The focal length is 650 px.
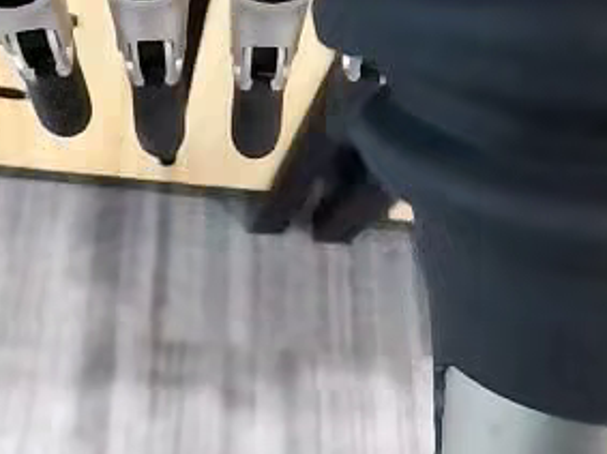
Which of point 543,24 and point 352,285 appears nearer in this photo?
point 543,24

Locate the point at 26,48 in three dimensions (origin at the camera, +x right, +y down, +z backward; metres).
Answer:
(-0.061, -0.039, -0.143)

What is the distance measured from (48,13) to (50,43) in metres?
0.01

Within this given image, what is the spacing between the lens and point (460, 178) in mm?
74

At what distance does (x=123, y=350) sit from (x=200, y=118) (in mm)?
233

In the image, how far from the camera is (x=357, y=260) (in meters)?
0.73

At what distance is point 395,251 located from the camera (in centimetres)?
74.6

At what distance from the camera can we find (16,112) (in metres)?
0.56

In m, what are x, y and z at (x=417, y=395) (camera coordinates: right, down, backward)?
(0.116, 0.175, -0.672)

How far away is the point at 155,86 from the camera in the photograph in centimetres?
17.1

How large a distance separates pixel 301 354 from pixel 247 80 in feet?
1.70

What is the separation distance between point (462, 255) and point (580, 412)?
25mm

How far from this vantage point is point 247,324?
659mm

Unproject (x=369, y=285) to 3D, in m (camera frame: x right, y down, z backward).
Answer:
(0.071, 0.066, -0.717)

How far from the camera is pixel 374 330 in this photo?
694 millimetres

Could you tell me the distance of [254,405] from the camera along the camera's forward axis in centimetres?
62.0

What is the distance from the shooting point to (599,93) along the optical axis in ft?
0.20

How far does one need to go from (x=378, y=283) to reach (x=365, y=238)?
5.5cm

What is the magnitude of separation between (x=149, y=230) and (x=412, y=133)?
626mm
